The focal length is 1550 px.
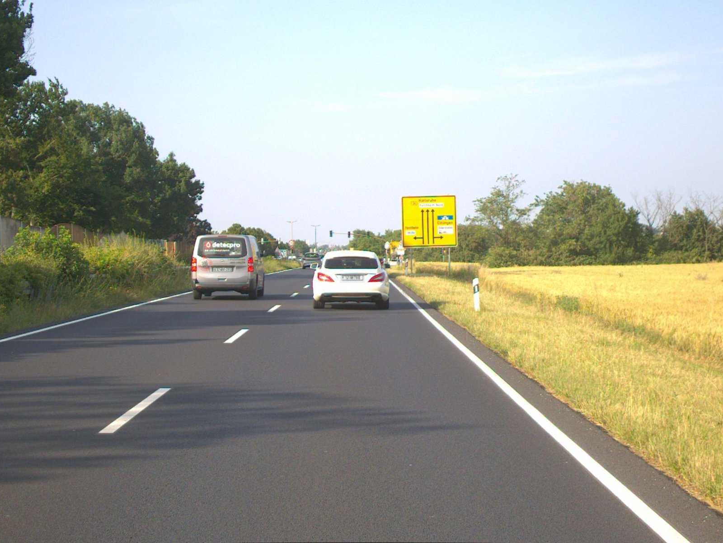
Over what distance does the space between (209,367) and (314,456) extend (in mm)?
8104

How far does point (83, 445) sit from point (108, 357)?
9319 millimetres

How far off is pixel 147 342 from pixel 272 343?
195 centimetres

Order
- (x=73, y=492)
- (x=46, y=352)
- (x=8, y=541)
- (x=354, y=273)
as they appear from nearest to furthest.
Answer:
(x=8, y=541), (x=73, y=492), (x=46, y=352), (x=354, y=273)

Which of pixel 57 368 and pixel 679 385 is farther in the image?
pixel 57 368

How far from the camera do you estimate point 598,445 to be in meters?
12.0

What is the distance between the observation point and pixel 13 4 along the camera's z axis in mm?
73571

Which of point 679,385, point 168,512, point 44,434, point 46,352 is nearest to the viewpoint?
point 168,512

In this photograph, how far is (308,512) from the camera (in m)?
8.99

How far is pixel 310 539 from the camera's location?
8.24 m

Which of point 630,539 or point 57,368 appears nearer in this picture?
point 630,539

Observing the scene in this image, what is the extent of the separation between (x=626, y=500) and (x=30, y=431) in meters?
5.47

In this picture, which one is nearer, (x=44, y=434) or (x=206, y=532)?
(x=206, y=532)

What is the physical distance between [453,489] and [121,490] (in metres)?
2.09

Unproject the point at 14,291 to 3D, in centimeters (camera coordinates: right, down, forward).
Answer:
(-711, 40, 3169)

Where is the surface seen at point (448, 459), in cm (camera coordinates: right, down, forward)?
(62, 133, 1103)

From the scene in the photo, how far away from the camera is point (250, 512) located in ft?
29.3

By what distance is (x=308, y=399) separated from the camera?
614 inches

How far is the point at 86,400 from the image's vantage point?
15.2 metres

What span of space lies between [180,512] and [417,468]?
2.36 meters

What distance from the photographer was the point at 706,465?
10030mm

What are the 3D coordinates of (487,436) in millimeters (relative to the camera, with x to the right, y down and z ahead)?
(1014, 1317, 12474)

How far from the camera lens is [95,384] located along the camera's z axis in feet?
55.8
